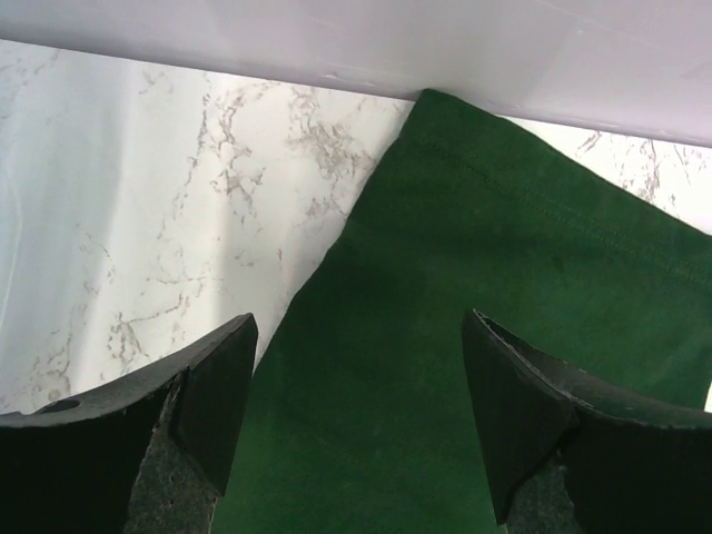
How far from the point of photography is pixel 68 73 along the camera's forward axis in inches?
6.98

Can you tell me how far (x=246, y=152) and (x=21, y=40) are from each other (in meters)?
0.100

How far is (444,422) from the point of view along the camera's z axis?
0.187m

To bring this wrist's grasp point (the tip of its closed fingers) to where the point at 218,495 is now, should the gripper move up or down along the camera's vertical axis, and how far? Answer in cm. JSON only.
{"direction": "down", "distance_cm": 3.9}

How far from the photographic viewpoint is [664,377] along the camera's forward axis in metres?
0.204

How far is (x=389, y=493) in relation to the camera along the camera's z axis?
18.2 centimetres

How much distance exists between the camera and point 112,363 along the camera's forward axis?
0.174 metres

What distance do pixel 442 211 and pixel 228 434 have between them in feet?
0.414

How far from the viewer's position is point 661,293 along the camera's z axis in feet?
0.671

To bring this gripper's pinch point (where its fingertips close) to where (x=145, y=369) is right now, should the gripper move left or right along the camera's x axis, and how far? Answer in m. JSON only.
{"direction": "left", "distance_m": 0.046}

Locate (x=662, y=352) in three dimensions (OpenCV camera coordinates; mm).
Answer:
(142, 39, 204)

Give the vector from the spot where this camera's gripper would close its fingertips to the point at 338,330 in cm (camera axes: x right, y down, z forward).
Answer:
(-0.8, 0.8, 3.5)

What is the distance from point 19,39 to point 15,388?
0.141 metres

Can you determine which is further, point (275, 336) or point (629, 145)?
point (629, 145)

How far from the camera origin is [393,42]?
0.164 meters

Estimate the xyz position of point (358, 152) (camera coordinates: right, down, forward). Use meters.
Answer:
(-0.002, -0.052, 0.196)

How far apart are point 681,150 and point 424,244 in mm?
150

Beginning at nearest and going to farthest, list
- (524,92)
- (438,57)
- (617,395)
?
(617,395)
(438,57)
(524,92)

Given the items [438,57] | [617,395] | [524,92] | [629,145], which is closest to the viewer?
[617,395]

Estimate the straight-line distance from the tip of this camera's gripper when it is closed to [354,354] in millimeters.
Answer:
39

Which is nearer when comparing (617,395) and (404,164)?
(617,395)

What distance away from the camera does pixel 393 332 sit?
187mm

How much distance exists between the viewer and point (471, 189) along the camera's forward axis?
0.197m

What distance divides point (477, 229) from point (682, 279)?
0.104 m

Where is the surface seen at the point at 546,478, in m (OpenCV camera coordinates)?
(0.035, 0.040, 0.081)

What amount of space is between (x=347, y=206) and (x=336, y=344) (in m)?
0.060
